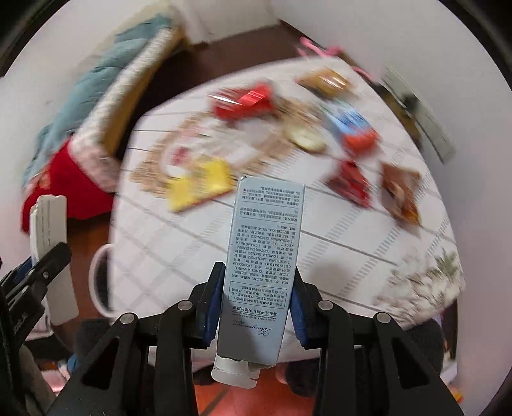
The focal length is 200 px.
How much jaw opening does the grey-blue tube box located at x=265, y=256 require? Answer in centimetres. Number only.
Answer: 3.5
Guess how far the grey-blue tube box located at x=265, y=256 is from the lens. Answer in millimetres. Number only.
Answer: 96
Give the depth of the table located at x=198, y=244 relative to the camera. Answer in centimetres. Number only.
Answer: 25.5
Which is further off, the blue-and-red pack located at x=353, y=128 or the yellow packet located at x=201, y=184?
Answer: yellow packet
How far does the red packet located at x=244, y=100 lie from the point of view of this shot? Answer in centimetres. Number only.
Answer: 26.7
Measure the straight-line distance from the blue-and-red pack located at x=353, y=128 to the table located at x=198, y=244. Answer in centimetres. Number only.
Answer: 26.0
